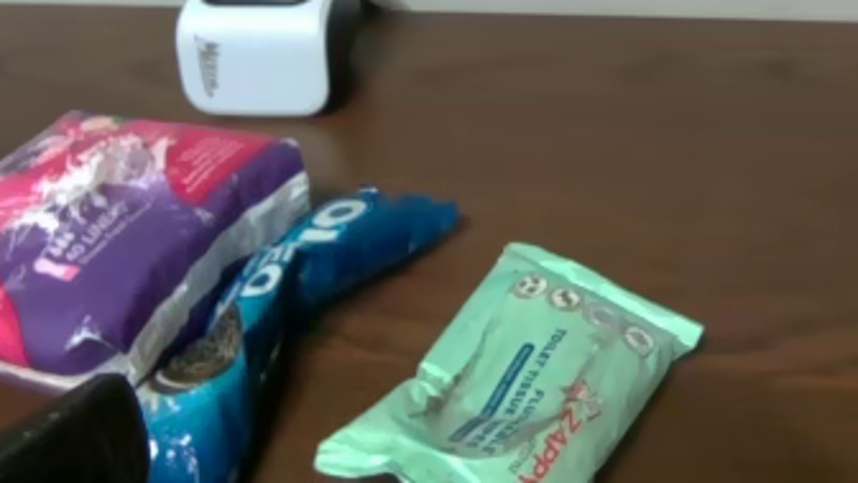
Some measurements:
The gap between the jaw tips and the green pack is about 0.17 metres.
